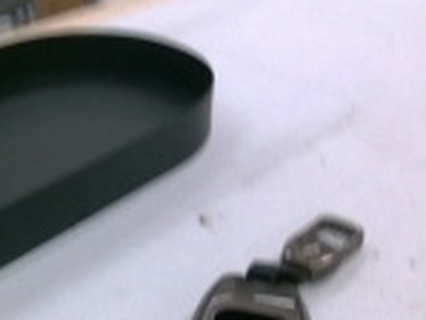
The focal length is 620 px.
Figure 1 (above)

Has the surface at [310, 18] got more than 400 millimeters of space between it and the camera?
yes
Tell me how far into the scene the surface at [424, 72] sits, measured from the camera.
~492 millimeters
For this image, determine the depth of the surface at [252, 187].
~323 millimeters
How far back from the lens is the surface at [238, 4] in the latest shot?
~661 millimeters
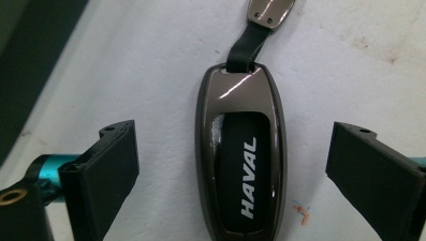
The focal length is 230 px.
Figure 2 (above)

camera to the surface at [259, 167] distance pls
~108 millimeters
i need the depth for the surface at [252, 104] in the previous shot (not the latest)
~421 millimeters
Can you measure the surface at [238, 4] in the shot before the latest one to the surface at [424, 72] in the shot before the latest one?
~234 millimeters
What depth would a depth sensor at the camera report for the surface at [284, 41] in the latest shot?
~120 millimeters
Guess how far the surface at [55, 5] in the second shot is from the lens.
~105 millimeters
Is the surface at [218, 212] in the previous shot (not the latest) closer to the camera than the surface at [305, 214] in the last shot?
no
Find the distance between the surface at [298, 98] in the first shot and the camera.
~435 millimeters
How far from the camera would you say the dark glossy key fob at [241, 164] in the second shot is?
~109 millimeters
